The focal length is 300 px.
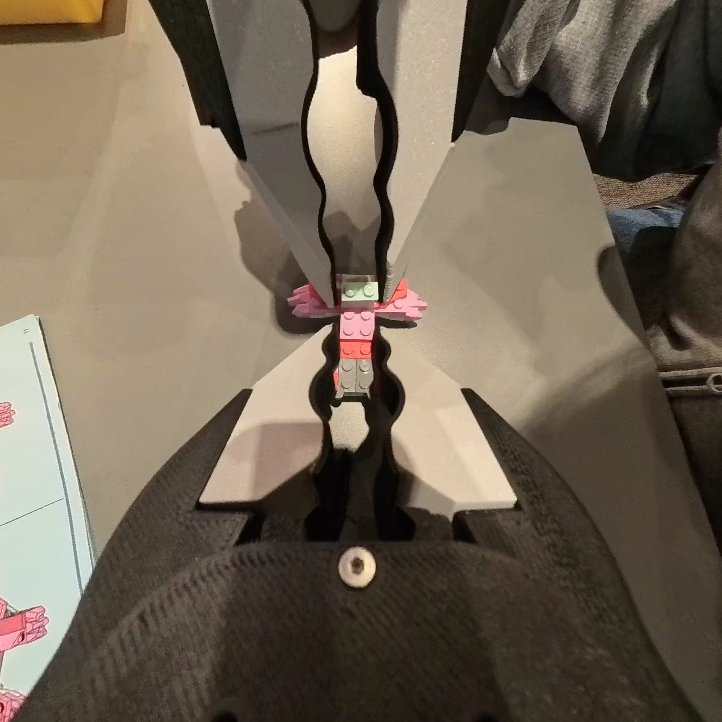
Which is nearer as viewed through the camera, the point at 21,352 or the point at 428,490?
the point at 428,490

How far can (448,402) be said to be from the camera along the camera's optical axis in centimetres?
9.1

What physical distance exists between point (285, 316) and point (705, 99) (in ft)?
0.919

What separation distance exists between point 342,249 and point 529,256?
0.111 metres

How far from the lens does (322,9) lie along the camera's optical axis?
101mm

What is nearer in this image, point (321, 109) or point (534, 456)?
point (534, 456)

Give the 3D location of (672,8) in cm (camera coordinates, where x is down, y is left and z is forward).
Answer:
(-18.9, -16.7, 16.3)

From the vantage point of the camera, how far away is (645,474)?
0.153 metres

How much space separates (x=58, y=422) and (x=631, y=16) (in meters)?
0.358

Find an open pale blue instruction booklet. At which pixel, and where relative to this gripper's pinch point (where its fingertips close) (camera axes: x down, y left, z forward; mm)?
(39, 430), offset (49, 157, -5)

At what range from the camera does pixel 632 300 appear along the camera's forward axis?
0.175m

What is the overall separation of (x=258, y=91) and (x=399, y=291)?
0.090m

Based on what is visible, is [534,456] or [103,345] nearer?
[534,456]

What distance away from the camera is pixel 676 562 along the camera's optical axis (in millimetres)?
144

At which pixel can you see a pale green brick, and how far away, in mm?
(359, 293), 136 mm

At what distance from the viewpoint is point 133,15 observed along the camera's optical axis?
0.694 feet

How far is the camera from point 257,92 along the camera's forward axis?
3.35 inches

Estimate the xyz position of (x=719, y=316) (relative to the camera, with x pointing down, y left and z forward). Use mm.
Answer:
(-22, -177, 150)

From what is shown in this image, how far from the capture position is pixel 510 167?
193mm

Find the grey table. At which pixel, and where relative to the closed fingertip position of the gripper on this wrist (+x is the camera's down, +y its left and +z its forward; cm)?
(117, 196), offset (-8.2, 14.4, 2.7)
